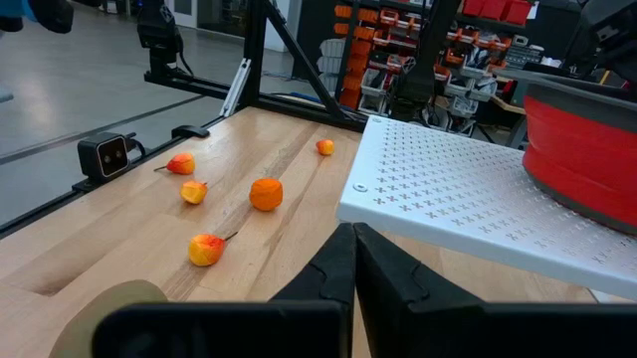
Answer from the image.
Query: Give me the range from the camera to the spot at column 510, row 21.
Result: The spot at column 510, row 21 sits about 2.135 m away.
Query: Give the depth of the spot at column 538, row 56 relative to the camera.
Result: Estimated at 4.813 m.
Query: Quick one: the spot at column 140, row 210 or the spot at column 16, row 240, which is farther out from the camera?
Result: Looks like the spot at column 140, row 210.
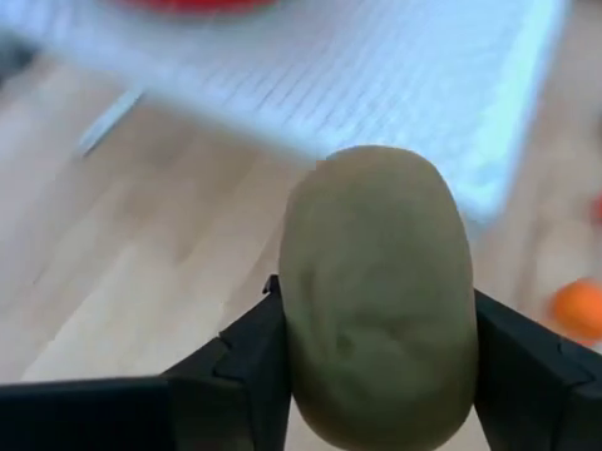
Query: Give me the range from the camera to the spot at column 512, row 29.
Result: The spot at column 512, row 29 sits about 0.224 m away.
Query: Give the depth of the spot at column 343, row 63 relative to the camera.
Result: Estimated at 0.212 m.
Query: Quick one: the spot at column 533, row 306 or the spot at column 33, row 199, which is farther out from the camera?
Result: Looks like the spot at column 33, row 199.
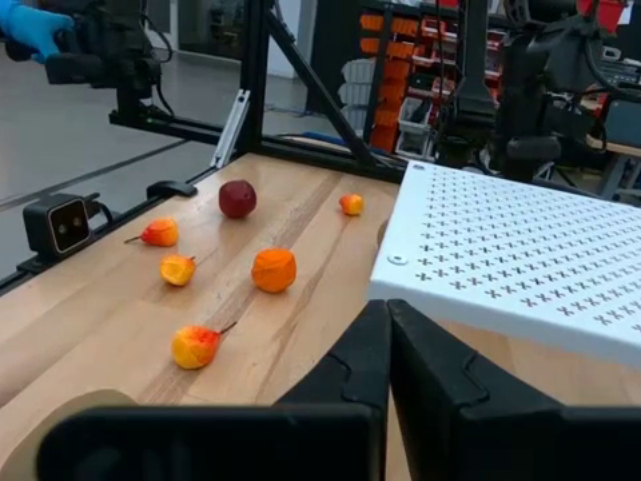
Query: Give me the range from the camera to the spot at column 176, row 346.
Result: The spot at column 176, row 346 sits about 0.306 m away.
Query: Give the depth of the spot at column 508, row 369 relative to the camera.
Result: Estimated at 0.352 m.
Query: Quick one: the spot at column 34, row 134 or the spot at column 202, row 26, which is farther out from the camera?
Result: Looks like the spot at column 202, row 26.
